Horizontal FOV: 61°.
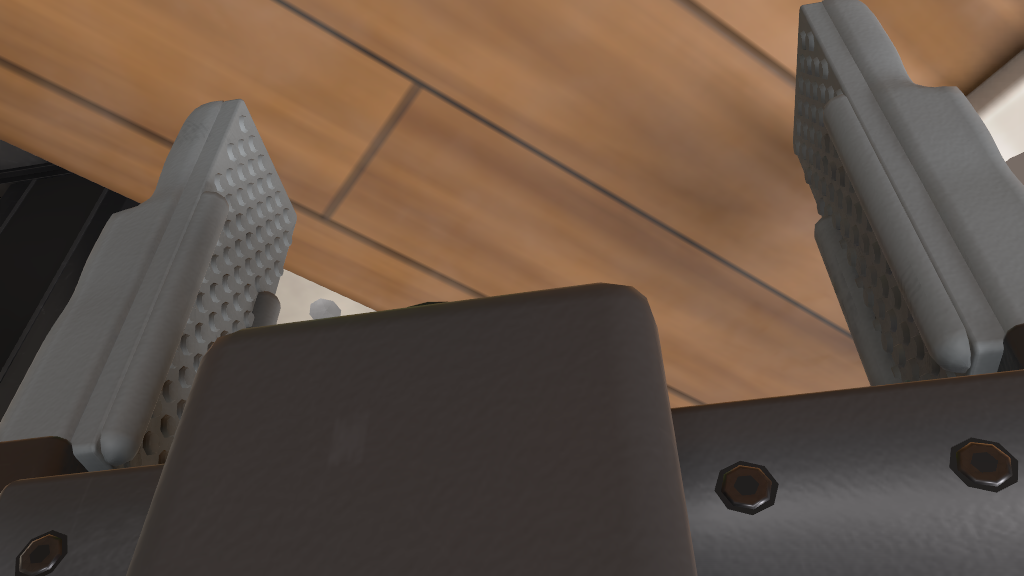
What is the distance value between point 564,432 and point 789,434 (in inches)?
1.19

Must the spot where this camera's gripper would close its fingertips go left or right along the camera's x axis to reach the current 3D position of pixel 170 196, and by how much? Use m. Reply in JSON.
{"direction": "left", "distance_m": 0.054}

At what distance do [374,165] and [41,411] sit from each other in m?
0.296

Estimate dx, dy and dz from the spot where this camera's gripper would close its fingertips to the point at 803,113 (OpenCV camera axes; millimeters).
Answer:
(46, 1, -12)

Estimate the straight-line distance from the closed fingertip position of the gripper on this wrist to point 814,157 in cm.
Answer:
5.0

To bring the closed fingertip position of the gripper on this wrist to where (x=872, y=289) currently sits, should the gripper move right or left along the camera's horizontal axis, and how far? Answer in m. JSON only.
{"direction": "right", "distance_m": 0.048}

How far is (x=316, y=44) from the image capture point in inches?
13.74

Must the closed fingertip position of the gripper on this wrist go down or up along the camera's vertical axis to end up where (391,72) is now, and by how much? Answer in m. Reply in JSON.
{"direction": "up", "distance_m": 0.059}

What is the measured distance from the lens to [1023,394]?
7.0cm

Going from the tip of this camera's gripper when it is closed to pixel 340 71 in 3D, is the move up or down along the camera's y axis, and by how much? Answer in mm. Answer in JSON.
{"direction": "up", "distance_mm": 60}

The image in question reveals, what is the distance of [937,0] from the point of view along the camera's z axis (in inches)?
13.18

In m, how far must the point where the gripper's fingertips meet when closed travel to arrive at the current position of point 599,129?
0.227

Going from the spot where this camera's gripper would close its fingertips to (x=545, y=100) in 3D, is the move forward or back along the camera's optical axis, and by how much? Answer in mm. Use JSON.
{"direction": "forward", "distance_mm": 211}

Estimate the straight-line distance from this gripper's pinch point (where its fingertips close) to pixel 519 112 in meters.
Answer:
0.220

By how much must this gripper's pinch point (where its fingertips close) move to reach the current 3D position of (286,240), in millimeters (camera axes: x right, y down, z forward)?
(-44, 21, 7)

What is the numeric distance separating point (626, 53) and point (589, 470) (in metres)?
0.325

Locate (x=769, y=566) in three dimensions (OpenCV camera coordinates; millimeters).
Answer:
(19, 20, 63)

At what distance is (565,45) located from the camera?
34.9 cm

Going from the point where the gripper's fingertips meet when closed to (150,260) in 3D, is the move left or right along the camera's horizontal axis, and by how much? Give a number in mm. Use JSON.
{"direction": "left", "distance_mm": 53}

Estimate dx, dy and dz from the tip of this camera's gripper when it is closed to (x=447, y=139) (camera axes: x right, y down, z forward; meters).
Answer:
(-0.030, -0.035, 0.225)
